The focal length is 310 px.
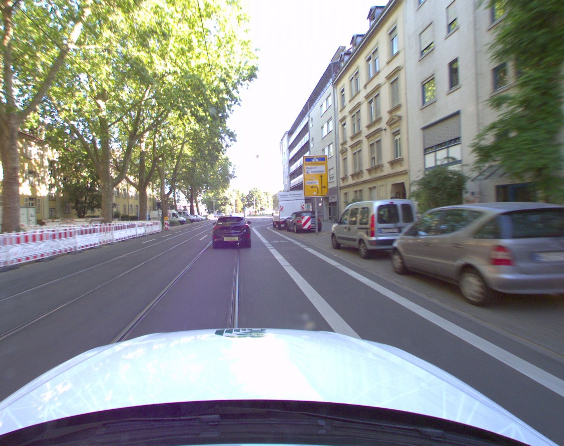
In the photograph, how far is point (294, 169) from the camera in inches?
2320

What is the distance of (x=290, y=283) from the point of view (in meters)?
6.78

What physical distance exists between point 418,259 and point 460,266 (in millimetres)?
1157

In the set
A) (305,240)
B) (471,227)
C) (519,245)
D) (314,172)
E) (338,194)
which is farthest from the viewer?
(338,194)

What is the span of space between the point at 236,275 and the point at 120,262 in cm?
477

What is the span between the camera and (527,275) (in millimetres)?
5063

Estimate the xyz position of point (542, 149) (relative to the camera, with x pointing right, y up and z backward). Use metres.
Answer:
(7.76, 2.25, -10.66)

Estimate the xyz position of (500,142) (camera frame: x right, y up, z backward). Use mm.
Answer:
(7193, 2683, -11599)

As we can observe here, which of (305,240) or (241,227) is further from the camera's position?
(305,240)

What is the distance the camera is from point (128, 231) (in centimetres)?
1939

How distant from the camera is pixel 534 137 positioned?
10886 mm

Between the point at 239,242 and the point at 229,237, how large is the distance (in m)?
0.67

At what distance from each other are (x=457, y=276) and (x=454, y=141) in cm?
1645

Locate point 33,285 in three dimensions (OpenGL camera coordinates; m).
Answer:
(-5.84, -1.47, -6.57)

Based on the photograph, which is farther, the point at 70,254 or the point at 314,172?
the point at 314,172

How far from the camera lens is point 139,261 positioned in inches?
387

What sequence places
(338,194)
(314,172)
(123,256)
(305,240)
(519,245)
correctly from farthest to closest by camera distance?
1. (338,194)
2. (314,172)
3. (305,240)
4. (123,256)
5. (519,245)

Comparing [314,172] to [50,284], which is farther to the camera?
[314,172]

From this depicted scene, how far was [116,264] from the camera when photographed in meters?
9.25

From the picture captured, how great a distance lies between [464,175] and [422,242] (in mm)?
8437

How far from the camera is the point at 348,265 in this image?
29.7 ft

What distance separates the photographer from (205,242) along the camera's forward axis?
1609cm

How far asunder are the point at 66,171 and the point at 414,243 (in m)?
43.4
